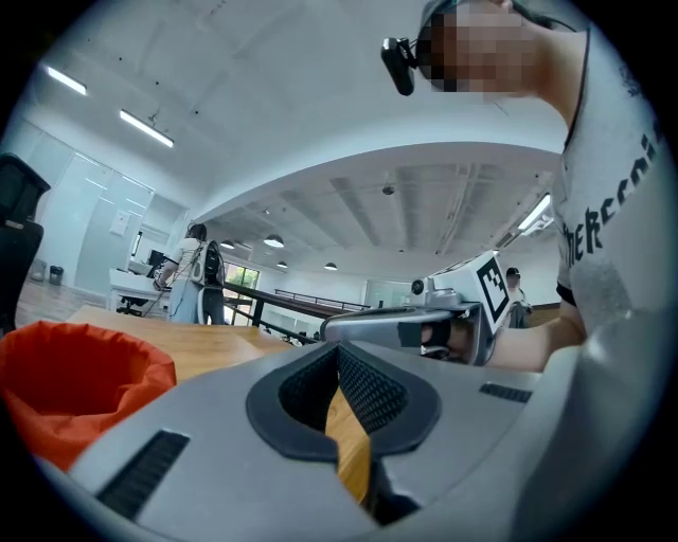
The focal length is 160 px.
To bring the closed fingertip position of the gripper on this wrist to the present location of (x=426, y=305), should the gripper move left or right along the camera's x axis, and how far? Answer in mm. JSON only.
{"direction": "right", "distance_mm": 85}

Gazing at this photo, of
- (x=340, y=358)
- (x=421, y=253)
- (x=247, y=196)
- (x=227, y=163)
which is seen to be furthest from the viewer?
(x=421, y=253)

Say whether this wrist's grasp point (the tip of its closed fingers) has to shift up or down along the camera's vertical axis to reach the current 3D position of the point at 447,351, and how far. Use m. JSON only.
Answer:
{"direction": "down", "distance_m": 0.026}

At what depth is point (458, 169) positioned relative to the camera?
2.06 metres

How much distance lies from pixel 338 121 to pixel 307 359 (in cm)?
205.4

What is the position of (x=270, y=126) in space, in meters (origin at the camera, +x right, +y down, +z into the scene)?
(-1.105, -2.325, 2.025)

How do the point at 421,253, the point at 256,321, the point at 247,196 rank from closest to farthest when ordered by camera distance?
the point at 256,321, the point at 247,196, the point at 421,253

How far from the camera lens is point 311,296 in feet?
20.85

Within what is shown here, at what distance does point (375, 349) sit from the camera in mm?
94

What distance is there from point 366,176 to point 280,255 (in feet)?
15.47

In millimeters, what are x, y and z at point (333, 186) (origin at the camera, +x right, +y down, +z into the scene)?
(-86, -1630, 3065)

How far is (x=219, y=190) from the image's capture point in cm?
251.8

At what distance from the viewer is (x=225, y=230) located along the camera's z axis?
5.28 meters

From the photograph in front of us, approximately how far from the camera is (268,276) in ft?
21.62

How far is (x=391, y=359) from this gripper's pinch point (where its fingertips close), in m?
0.04

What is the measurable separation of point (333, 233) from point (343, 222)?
0.76 metres

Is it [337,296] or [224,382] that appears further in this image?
[337,296]

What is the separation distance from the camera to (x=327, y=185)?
120.35 inches

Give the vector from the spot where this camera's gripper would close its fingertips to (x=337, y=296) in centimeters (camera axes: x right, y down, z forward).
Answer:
(-0.8, 113.8, 599.2)

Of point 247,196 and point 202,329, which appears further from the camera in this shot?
point 247,196

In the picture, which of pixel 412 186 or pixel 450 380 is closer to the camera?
pixel 450 380

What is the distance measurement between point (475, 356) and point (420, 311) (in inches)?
2.46

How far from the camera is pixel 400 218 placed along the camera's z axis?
12.065 feet

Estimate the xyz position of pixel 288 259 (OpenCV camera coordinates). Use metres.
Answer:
(-2.000, -0.264, 6.386)

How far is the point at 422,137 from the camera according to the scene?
35.11 inches

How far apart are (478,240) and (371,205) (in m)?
3.50

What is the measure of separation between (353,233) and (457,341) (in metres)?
4.81
